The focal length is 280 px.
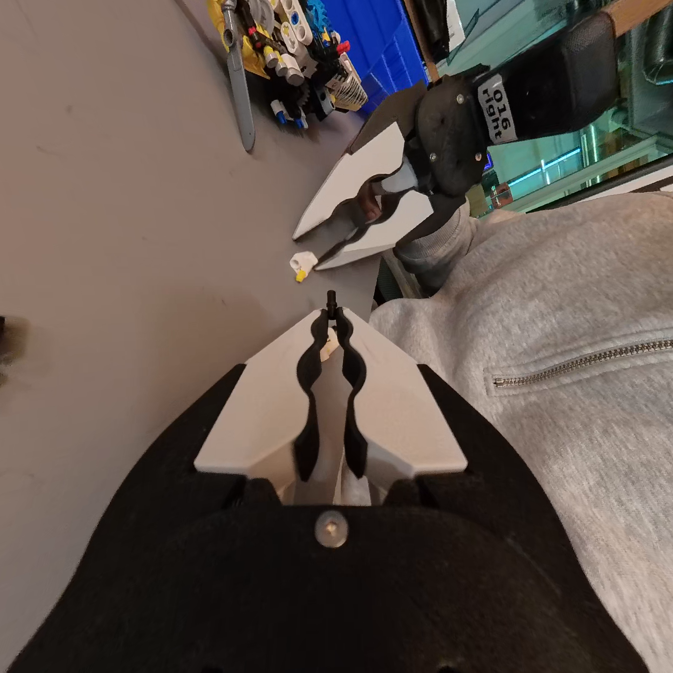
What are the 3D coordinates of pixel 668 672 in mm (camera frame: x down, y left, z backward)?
(131, -129, -110)

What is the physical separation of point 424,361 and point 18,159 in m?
0.23

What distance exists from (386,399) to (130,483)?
6.4 centimetres

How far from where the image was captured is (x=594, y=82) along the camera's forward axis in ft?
0.44

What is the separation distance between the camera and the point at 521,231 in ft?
0.99

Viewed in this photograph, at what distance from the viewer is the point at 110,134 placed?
4.52 inches

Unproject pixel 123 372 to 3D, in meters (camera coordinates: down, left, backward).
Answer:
(0.012, 0.072, -0.095)

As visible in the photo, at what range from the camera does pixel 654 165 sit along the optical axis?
55.8 cm

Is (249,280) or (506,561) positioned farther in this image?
(249,280)

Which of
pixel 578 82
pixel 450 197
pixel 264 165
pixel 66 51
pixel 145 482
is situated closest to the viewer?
pixel 145 482

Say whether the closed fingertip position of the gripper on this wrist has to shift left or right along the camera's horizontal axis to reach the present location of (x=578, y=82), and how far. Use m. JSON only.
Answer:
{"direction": "right", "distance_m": 0.116}

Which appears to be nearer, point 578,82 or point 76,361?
point 76,361

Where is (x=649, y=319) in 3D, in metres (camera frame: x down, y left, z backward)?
(-0.011, -0.200, -0.180)

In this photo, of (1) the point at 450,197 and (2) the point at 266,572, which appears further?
(1) the point at 450,197

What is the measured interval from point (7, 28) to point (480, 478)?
20.0cm

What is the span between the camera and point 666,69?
252.7 centimetres

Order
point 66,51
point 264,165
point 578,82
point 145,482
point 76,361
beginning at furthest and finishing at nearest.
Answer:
point 264,165 > point 578,82 > point 66,51 > point 76,361 > point 145,482

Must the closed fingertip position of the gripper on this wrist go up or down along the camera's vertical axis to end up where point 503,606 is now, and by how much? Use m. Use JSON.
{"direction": "down", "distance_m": 0.054}

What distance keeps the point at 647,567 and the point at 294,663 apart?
0.18 metres

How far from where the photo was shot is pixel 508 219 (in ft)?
1.10

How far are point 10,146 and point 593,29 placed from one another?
0.765 feet

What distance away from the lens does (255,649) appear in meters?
0.04

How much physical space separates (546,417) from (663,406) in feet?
0.18

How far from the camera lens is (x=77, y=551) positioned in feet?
0.25

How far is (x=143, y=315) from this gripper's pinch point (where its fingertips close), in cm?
8.6

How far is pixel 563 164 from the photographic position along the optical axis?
14.427ft

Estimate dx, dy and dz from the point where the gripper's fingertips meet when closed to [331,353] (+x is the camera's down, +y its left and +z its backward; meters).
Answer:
(0.026, 0.004, -0.045)
